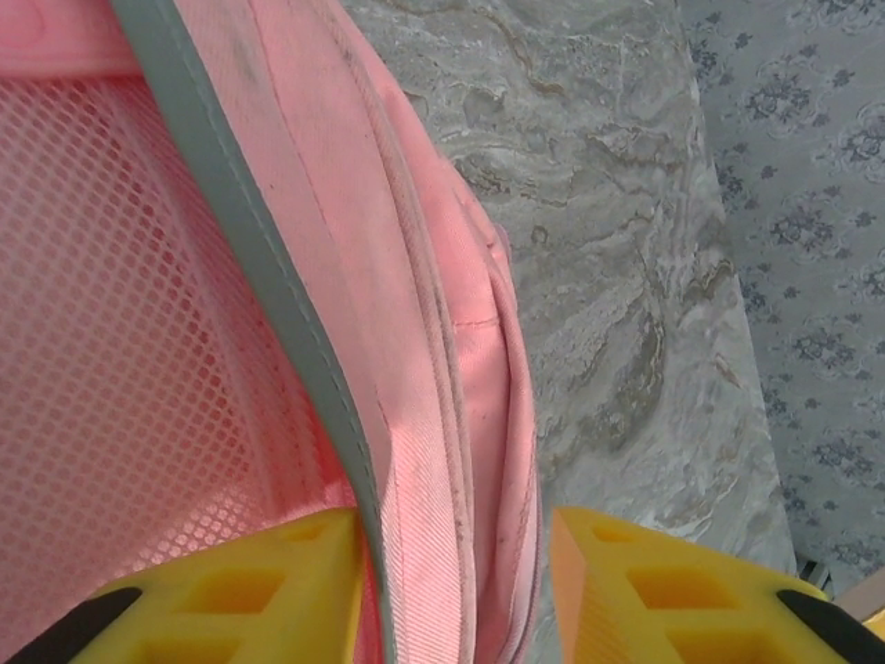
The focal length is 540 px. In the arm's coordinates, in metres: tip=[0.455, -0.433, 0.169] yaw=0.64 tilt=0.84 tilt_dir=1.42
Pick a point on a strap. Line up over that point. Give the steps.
Strap: pixel (176, 76)
Going straight down, the gripper lands at: (221, 454)
Error right in the image ≈ -0.045 m
Error up in the image ≈ 0.071 m
Image right, in the arm's axes = (cos(yaw), sin(yaw)) = (cos(0.64), sin(0.64)) = (0.802, 0.597)
Image up, in the arm's axes = (-sin(yaw), cos(yaw)) = (-0.597, 0.802)
Move = error right · image right + error up · image up = -0.045 · (0.802, 0.597) + 0.071 · (-0.597, 0.802) = (-0.078, 0.030) m
Target = tip + move = (0.455, -0.433) + (-0.078, 0.030) = (0.377, -0.403) m
Distance to move = √((-0.078)² + 0.030²) = 0.084 m
Lined up before moving (within 0.02 m)? 0.084 ≥ 0.02, so no
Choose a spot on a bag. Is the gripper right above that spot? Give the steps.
Bag: pixel (281, 277)
Going straight down, the gripper lands at: (221, 454)
Error right in the image ≈ -0.030 m (measured parallel to the ground, though from here the point appears right of the landing spot)
Error up in the image ≈ 0.042 m
Image right, in the arm's axes = (cos(yaw), sin(yaw)) = (cos(0.64), sin(0.64)) = (0.802, 0.597)
Image up, in the arm's axes = (-sin(yaw), cos(yaw)) = (-0.597, 0.802)
Move = error right · image right + error up · image up = -0.030 · (0.802, 0.597) + 0.042 · (-0.597, 0.802) = (-0.049, 0.016) m
Target = tip + move = (0.455, -0.433) + (-0.049, 0.016) = (0.406, -0.417) m
Distance to move = √((-0.049)² + 0.016²) = 0.052 m
Lined up (within 0.02 m)? 0.052 ≥ 0.02, so no
